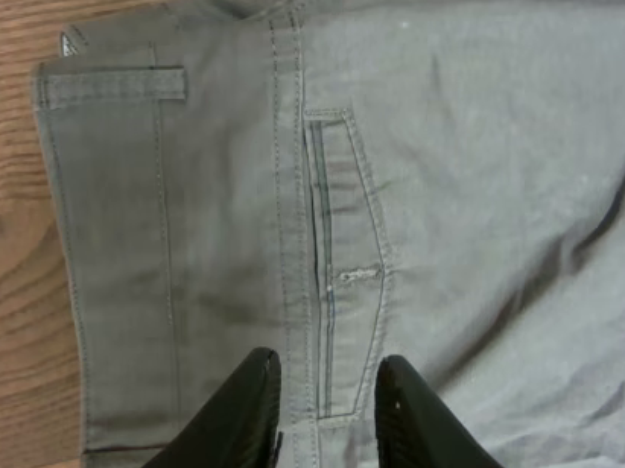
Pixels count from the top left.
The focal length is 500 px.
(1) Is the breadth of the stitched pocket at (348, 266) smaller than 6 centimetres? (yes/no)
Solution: yes
